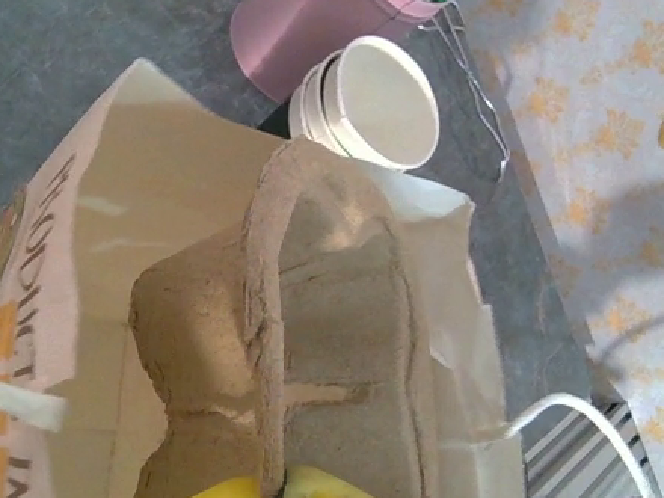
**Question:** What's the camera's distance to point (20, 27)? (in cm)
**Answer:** About 38.1 cm.

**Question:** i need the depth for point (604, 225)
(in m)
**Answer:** About 0.754 m.

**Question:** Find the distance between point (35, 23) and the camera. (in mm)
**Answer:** About 389 mm.

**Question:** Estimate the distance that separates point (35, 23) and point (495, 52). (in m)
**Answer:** About 0.581 m.

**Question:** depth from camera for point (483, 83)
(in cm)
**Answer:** About 74.5 cm.

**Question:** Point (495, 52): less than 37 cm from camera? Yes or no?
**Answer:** No.

